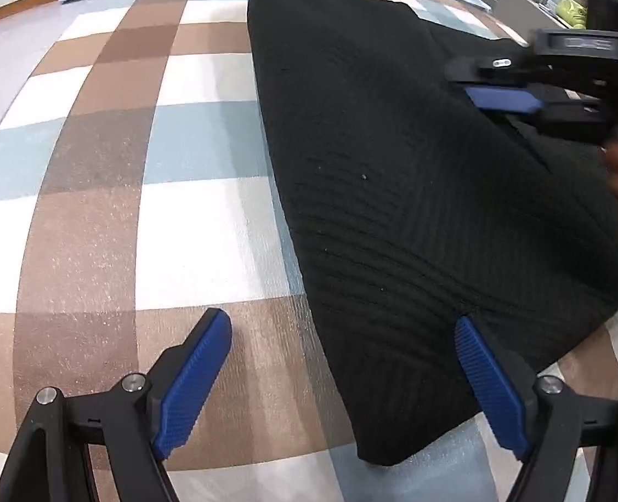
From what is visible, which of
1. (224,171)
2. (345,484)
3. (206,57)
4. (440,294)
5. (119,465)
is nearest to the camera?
(119,465)

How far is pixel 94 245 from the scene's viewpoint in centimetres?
13.7

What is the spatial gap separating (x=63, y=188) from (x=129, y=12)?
0.800 ft

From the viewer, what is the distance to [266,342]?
13.3 centimetres

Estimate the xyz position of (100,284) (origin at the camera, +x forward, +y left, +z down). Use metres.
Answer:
(0.129, 0.092, 0.016)

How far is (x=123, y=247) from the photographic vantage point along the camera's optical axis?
0.459 ft

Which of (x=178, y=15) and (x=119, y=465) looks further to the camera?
(x=178, y=15)

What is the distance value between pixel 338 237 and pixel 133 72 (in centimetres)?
20.0

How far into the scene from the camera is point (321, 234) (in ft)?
0.466

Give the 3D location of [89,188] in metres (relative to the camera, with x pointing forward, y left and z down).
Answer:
(0.151, 0.116, -0.031)

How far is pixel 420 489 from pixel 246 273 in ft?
0.392

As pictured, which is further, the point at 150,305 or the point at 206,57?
the point at 206,57

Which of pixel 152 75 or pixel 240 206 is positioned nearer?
pixel 240 206

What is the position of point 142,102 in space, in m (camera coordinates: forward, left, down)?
(0.188, 0.110, -0.094)

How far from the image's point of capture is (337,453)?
11.5 centimetres

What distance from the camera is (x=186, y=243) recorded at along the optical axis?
14.7 centimetres

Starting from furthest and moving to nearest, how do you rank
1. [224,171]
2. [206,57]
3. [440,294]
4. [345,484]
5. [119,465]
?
1. [206,57]
2. [224,171]
3. [440,294]
4. [345,484]
5. [119,465]

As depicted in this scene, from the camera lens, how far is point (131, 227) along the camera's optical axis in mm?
145

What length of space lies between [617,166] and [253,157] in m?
0.194

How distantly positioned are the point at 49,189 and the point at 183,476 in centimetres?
15.6

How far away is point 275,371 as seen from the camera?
0.127 meters

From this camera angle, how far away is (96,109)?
17.9 cm

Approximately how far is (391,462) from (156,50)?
30.8 centimetres
